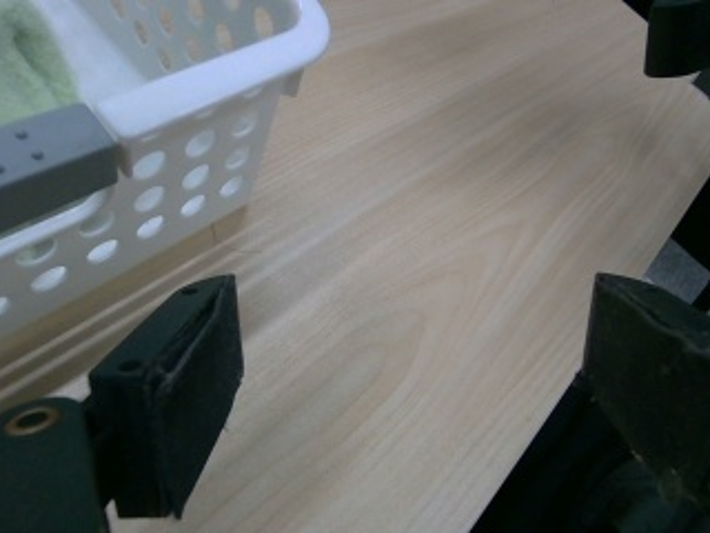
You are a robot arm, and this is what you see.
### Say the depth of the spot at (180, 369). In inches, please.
2.6 in

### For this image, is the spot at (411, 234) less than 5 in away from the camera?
No

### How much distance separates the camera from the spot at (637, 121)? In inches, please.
12.4 in

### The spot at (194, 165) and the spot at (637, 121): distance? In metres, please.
0.304 m

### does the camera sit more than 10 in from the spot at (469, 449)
No

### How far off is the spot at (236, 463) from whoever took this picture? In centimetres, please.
14.4 cm

